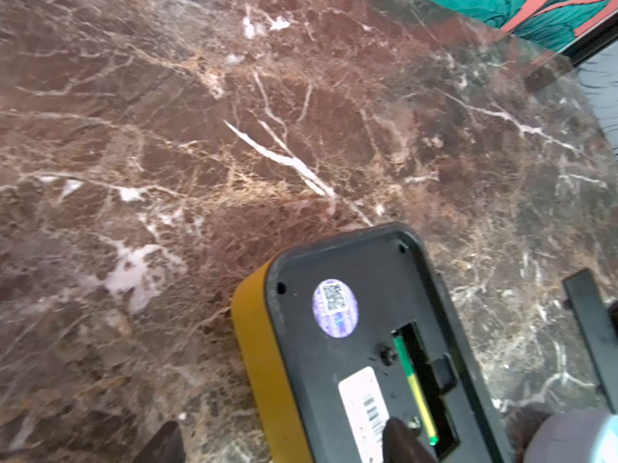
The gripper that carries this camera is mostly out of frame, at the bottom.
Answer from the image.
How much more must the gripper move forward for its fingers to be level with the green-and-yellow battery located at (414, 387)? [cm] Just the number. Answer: 4
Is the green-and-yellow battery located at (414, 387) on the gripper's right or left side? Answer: right
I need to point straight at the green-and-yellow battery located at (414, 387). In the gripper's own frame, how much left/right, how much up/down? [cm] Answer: right 6 and down 3
